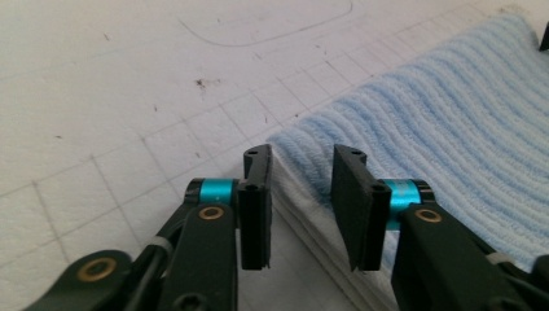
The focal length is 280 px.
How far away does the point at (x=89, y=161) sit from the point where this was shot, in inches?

4.3in

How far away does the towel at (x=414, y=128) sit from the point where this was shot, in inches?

5.6in

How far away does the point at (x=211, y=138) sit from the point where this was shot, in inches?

5.0in

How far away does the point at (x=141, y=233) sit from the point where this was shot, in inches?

3.9in

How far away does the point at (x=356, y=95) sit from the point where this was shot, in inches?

5.5in

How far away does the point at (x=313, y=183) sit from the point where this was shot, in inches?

4.0in

